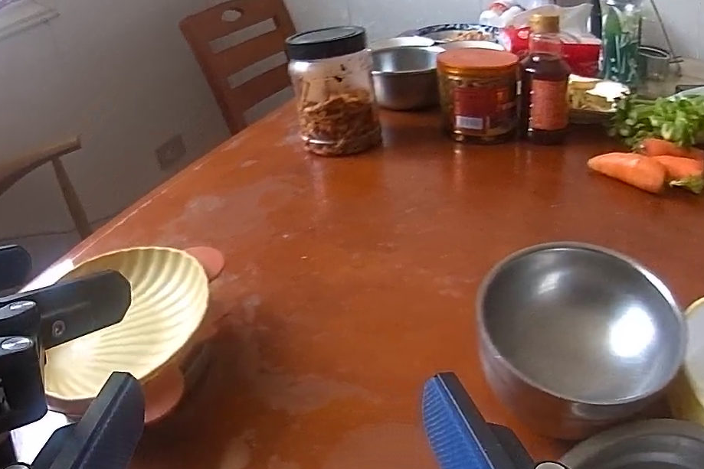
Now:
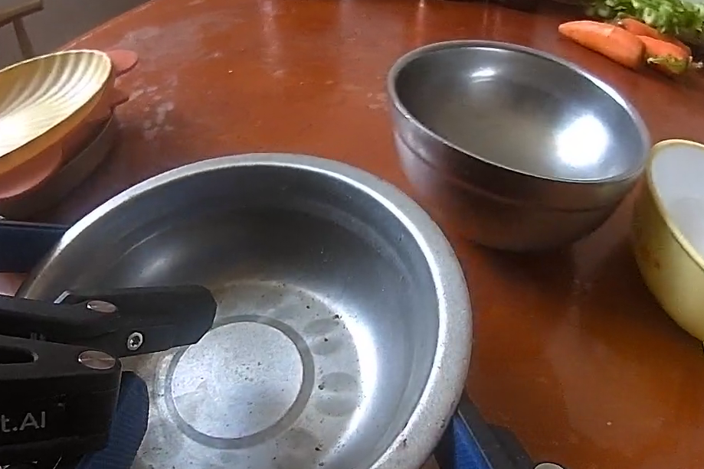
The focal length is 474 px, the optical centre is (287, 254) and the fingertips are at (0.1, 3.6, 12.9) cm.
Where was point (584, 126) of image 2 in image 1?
[633, 317]
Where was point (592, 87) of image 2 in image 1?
[638, 276]
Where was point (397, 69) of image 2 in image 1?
[483, 293]
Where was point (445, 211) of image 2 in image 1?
[524, 416]
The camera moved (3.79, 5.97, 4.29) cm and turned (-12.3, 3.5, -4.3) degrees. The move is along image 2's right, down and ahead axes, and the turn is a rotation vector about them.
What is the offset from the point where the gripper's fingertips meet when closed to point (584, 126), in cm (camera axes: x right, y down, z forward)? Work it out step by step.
Match in image 1: (633, 317)
Lens distortion: too large to triangulate
Depth ≈ 18.6 cm
Right of the camera ≈ 14.0 cm
Down from the camera ≈ -6.0 cm
From the fingertips = (right, down, depth) - fingertips = (14.0, -6.0, 18.6) - (0.1, 3.6, 12.9) = (13.9, -9.6, 5.7) cm
Between the fingers? no
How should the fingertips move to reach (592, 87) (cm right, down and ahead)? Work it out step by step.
Match in image 1: (638, 276)
Lens distortion: too large to triangulate
Depth ≈ 18.5 cm
Right of the camera ≈ 14.8 cm
Down from the camera ≈ -8.1 cm
From the fingertips = (right, down, depth) - fingertips = (14.8, -8.1, 18.5) - (0.1, 3.6, 12.9) = (14.7, -11.7, 5.6) cm
Between the fingers? no
